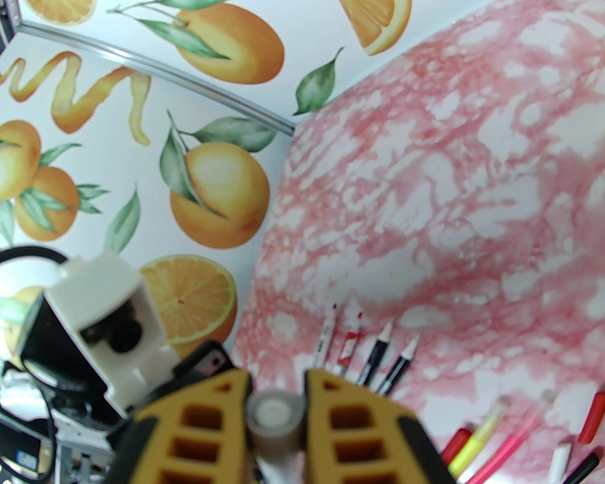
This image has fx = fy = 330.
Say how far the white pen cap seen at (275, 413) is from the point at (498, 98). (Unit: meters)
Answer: about 0.382 metres
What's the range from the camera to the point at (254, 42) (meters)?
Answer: about 0.594 metres
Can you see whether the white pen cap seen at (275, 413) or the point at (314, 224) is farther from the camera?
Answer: the point at (314, 224)
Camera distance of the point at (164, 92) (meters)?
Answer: about 0.740 metres
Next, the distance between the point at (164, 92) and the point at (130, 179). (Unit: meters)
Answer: about 0.253 metres
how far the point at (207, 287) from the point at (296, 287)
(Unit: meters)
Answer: about 0.319 metres
